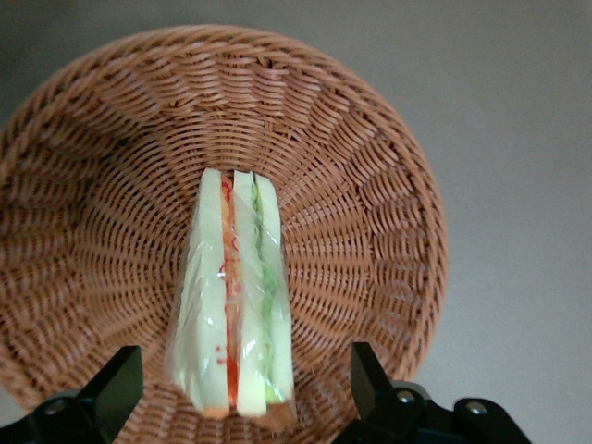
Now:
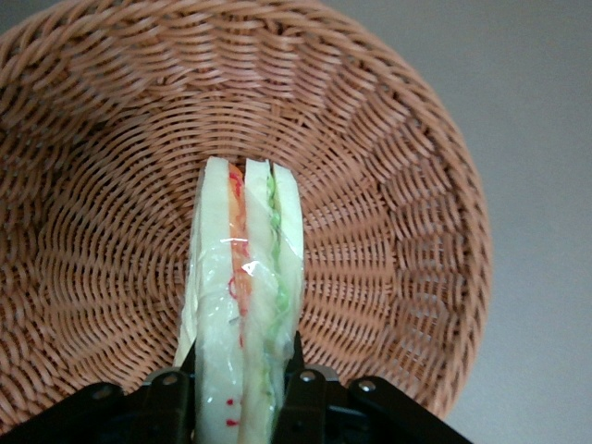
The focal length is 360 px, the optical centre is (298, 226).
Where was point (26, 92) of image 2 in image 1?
[68, 119]
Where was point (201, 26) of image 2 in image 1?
[205, 62]
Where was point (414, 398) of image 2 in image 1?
[386, 366]
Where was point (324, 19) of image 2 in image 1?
[305, 56]
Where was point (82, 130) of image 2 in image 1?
[109, 145]
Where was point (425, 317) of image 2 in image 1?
[395, 299]
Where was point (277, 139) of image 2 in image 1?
[270, 150]
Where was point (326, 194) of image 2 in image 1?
[312, 196]
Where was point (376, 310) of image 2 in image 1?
[355, 294]
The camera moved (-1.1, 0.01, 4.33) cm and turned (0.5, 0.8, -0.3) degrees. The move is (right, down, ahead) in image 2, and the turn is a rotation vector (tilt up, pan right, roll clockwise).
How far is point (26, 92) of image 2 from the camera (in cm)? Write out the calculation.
In image 1: (68, 119)
Lens distortion: small
With the camera's turn undone = (68, 119) rotated by (-0.5, -0.8, 0.3) degrees = (62, 120)
Parallax in x = 62 - 26 = 36 px
Pixels from centre = 62 - 298 = -236 px
Depth = (focal length · move right - pixels from centre · move ahead) / parallax = (360 · (-1.1) - (-236) · 4.33) / 36 = (-396 - (-1021.88)) / 36 = 625.88 / 36 = 17.4 cm
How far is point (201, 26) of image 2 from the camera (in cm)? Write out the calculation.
In image 1: (205, 62)
Lens distortion: small
With the camera's turn undone = (205, 62) rotated by (-0.5, -0.8, 0.3) degrees = (201, 65)
Parallax in y = 65 - 26 = 39 px
Pixels from centre = 65 - 226 = -161 px
Depth = (focal length · move down - pixels from centre · move ahead) / parallax = (360 · 0.01 - (-161) · 4.33) / 39 = (3.6 - (-697.13)) / 39 = 700.73 / 39 = 18.0 cm
